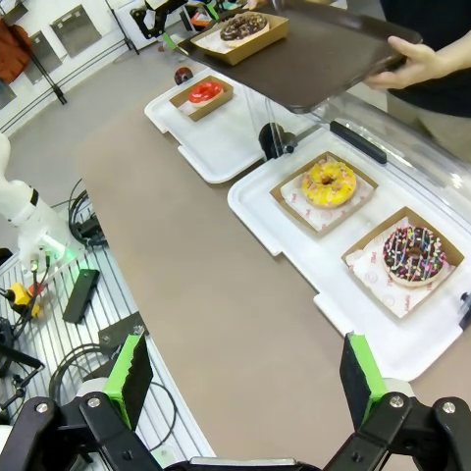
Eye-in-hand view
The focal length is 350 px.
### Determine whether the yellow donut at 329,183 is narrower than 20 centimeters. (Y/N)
Y.

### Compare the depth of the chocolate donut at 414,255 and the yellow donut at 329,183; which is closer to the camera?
The chocolate donut.

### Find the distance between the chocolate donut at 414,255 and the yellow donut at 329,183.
20.0 centimeters.

